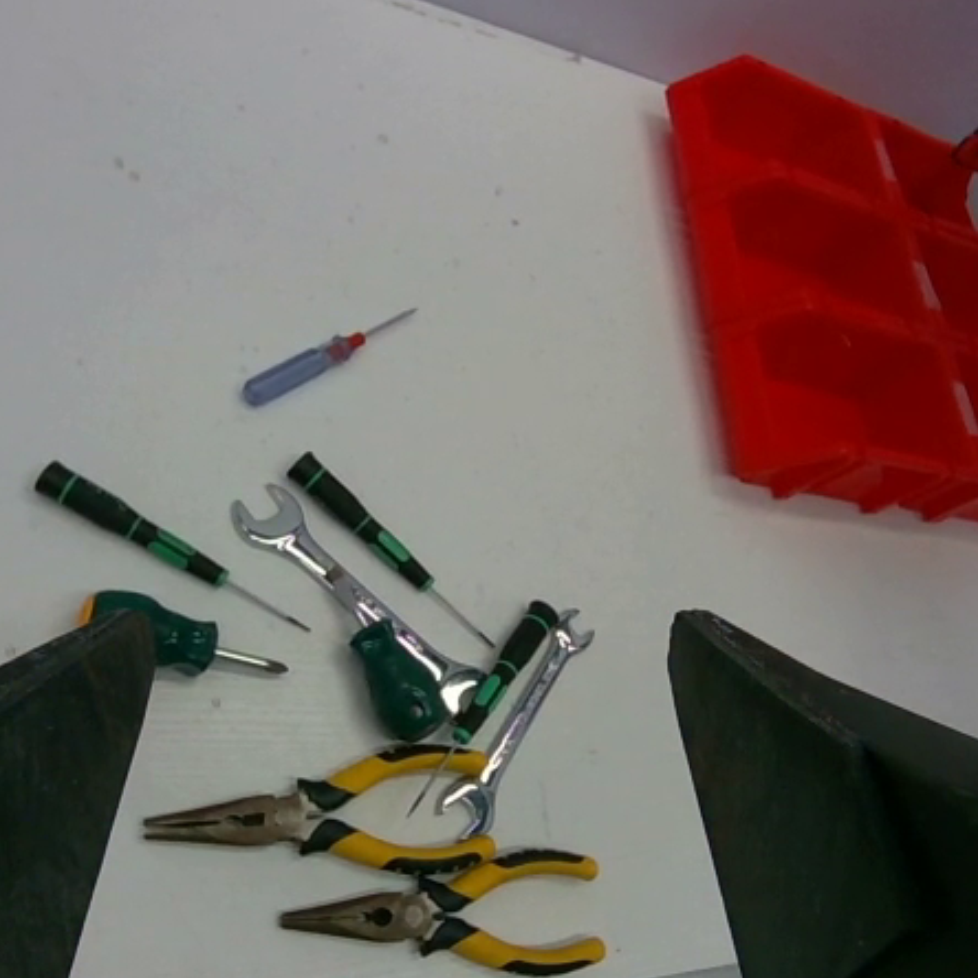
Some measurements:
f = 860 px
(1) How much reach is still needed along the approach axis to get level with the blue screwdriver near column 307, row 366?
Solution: Roughly 0.299 m.
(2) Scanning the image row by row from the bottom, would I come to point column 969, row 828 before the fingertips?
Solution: Yes.
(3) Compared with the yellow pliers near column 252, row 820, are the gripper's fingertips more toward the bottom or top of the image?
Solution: Top.
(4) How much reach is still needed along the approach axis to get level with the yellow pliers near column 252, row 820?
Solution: Roughly 0.062 m.
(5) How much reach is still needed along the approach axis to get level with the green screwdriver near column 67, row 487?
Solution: Roughly 0.188 m.
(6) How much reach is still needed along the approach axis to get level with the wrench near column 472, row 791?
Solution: Roughly 0.093 m.
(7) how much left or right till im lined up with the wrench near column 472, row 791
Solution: Right by 0.021 m.
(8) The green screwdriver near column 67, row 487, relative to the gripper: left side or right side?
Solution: Left.
